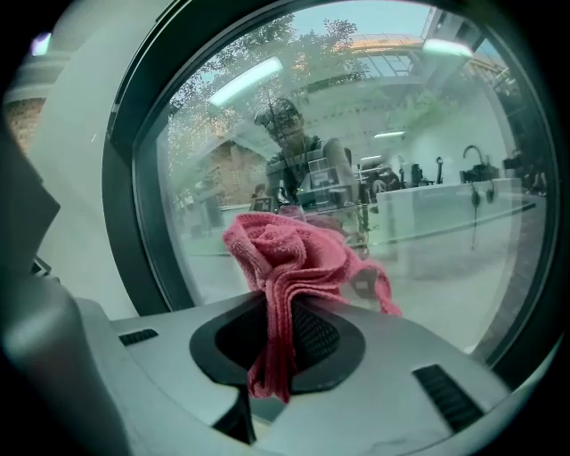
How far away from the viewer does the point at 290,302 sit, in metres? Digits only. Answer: 0.092
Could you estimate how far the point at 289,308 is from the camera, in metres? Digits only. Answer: 0.090
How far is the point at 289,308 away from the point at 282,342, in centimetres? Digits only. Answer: 2.9
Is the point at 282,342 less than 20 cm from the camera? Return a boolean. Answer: true
